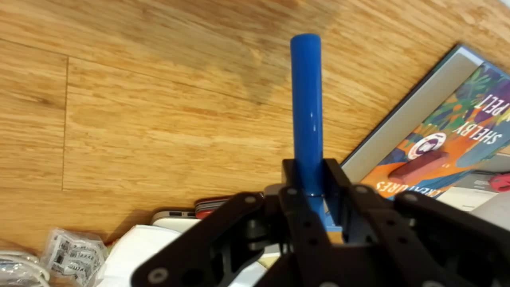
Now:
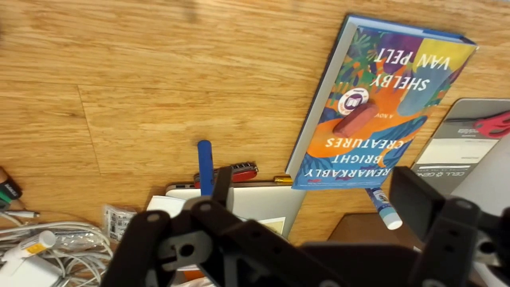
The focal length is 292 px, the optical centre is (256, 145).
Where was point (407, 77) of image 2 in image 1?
[486, 129]
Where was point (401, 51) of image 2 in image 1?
[501, 100]
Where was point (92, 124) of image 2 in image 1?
[73, 121]
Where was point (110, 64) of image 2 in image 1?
[137, 36]
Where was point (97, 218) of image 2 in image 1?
[36, 244]
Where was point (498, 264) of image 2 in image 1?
on the gripper
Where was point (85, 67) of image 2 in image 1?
[92, 32]
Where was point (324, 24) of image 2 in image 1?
[428, 49]
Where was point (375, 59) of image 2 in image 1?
[476, 105]
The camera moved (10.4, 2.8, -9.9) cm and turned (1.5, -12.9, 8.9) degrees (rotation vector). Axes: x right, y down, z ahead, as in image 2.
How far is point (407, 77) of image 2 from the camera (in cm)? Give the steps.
Same point in image 1: (486, 129)
Lens distortion: small
Corrected for the turn = (486, 129) rotated by (-1.5, 12.9, -8.9) degrees = (610, 84)
Disparity in x = 610 - 407 = 203 px
Pixels from centre = 610 - 256 = 354 px
Depth = (focal length · move right - pixels from centre · move ahead) / disparity = (292 · 10.4 - 354 · (-9.9)) / 203 = (3036.8 - (-3504.6)) / 203 = 6541.4 / 203 = 32.2 cm
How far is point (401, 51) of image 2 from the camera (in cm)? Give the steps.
Same point in image 1: (501, 100)
Lens distortion: small
Corrected for the turn = (501, 100) rotated by (-1.5, 12.9, -8.9) degrees = (626, 44)
Disparity in x = 626 - 401 = 225 px
Pixels from centre = 626 - 256 = 370 px
Depth = (focal length · move right - pixels from centre · move ahead) / disparity = (292 · 10.4 - 370 · (-9.9)) / 225 = (3036.8 - (-3663)) / 225 = 6699.8 / 225 = 29.8 cm
